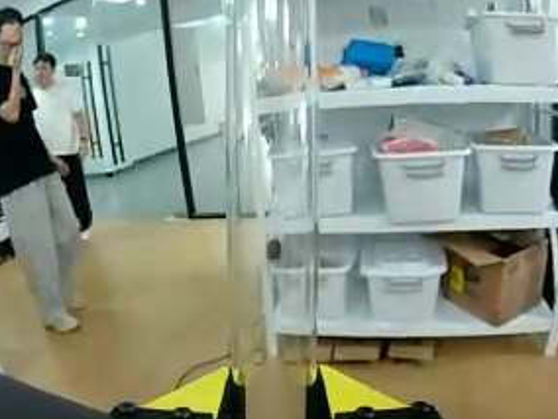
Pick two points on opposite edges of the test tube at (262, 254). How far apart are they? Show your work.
Physical span: about 2.0 cm
Endpoints: (229, 255), (316, 254)
Span in pixels = sqrt((316 - 229)^2 + (255 - 254)^2) = 87 px
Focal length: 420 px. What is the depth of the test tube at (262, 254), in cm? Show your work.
Distance = focal length * physical span / span in pixels = 420 * 2.0 / 87 = 9.7 cm
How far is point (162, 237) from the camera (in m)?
3.193
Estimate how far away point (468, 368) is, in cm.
137.5
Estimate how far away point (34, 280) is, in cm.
181.0
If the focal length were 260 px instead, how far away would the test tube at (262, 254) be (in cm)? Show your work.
Distance = focal length * physical span / span in pixels = 260 * 2.0 / 87 = 6.0 cm
